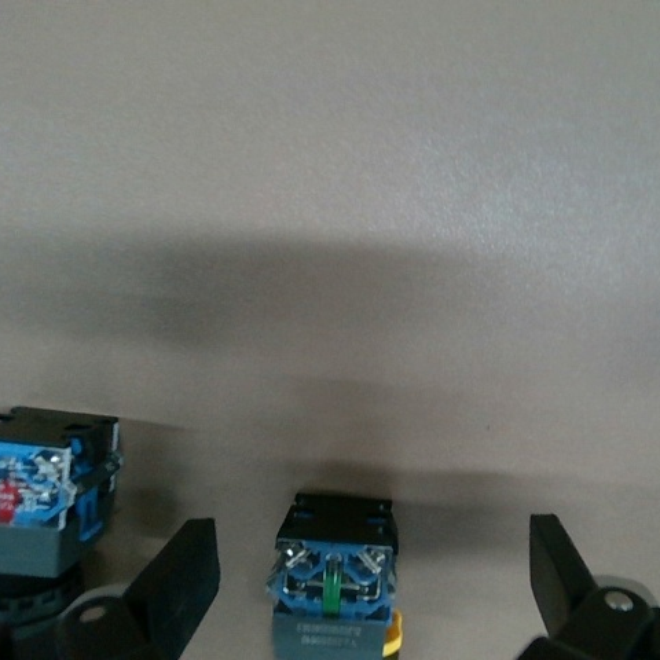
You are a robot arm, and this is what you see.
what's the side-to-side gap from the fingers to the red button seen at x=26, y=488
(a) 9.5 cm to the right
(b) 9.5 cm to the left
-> b
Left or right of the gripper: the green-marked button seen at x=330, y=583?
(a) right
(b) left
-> b
